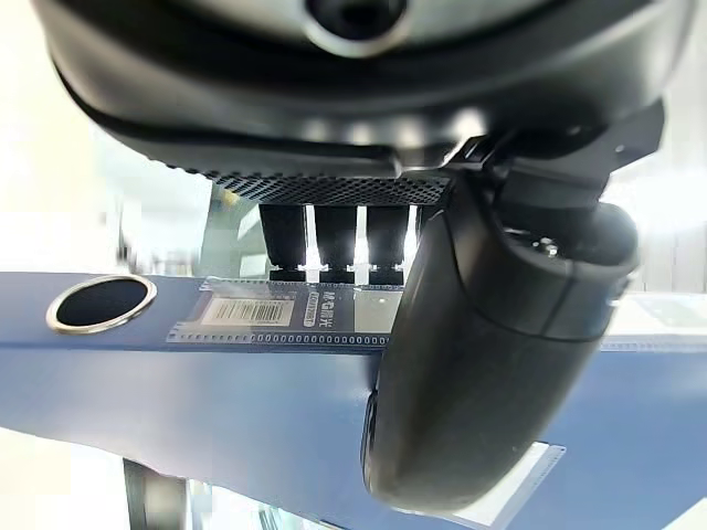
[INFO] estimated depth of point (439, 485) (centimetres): 8.7
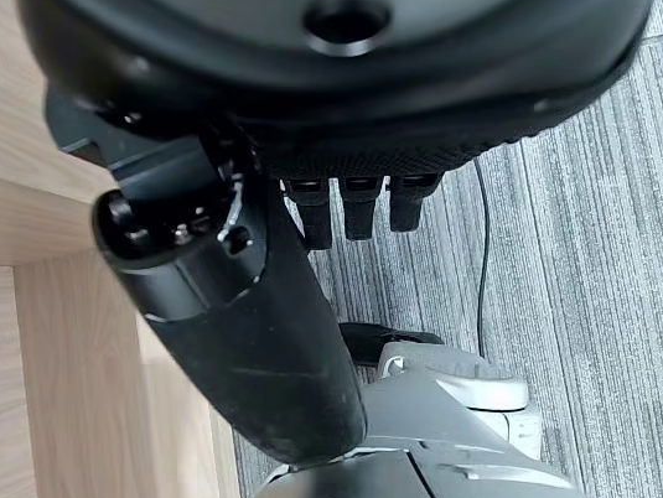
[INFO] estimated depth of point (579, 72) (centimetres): 5.0
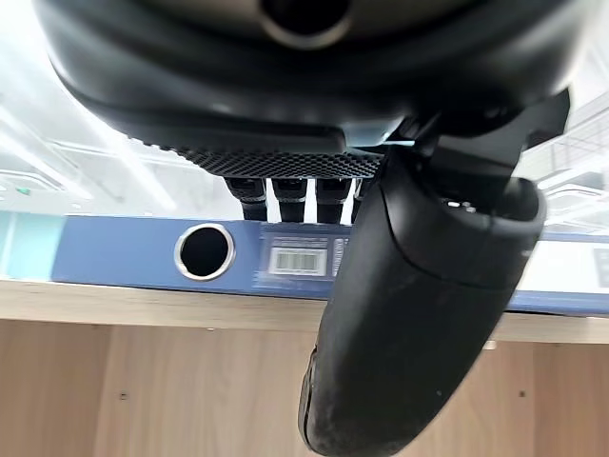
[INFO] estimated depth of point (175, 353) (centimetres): 39.0
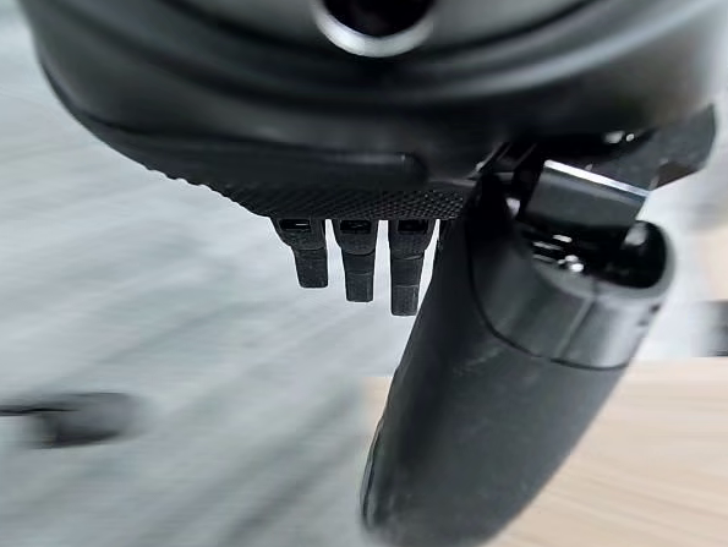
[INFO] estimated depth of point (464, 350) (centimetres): 5.9
